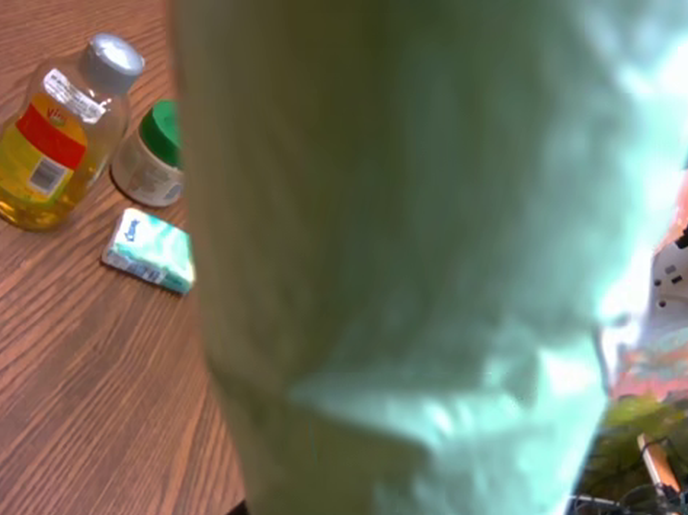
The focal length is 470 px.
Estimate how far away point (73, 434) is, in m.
0.308
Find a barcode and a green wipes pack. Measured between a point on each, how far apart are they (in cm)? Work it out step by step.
Barcode: pixel (47, 175), depth ~ 32.5 cm
Green wipes pack: pixel (147, 252), depth ~ 39.3 cm
Difference across the image ~ 6.2 cm
Depth difference = 39.3 - 32.5 = 6.8 cm
Distance = sqrt(difference across the image**2 + depth difference**2) = sqrt(6.2**2 + 6.8**2) = 9.2 cm
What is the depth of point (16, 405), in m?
0.293
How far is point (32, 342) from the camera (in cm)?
31.8
